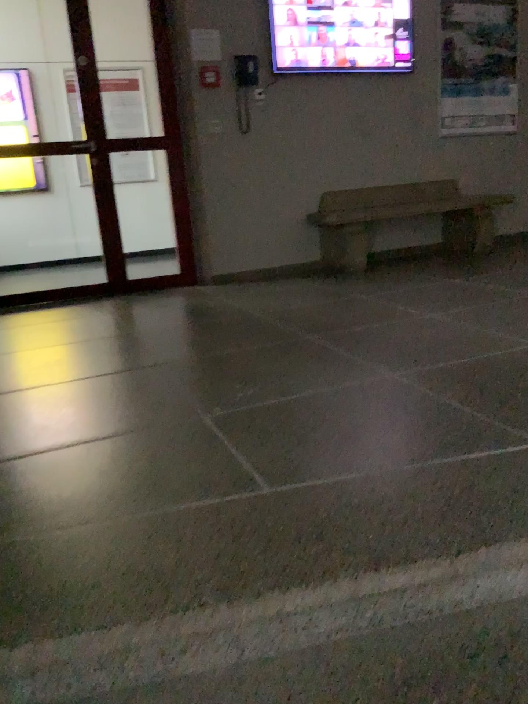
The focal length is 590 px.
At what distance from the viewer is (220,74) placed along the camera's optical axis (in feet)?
14.1

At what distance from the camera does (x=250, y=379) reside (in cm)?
221

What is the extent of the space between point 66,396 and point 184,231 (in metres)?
2.51

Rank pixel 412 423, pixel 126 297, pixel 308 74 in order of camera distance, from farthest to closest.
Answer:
pixel 308 74, pixel 126 297, pixel 412 423

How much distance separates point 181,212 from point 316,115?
4.40 ft

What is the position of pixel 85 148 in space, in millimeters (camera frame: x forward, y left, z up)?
(4141, 1251, 1379)

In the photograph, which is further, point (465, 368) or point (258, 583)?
point (465, 368)

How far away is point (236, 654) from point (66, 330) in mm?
2490

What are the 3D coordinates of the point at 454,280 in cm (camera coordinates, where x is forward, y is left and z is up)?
(386, -125, 42)

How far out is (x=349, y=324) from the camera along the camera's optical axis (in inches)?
115

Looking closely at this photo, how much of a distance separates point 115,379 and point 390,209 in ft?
9.60

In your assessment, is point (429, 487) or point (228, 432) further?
point (228, 432)

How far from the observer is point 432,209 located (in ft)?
15.0

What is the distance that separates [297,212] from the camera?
4754 mm

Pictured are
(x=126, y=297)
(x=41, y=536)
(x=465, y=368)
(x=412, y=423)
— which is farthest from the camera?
(x=126, y=297)

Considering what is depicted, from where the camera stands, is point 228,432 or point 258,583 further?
point 228,432

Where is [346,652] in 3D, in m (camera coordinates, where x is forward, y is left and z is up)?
(1.13, -0.16, -0.59)

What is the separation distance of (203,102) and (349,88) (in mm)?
1213

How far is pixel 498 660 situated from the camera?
3.57ft

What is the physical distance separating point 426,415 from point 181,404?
2.66 feet

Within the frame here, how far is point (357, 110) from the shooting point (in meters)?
4.76

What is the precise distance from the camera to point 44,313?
12.4 ft

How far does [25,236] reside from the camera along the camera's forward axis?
4.22 metres
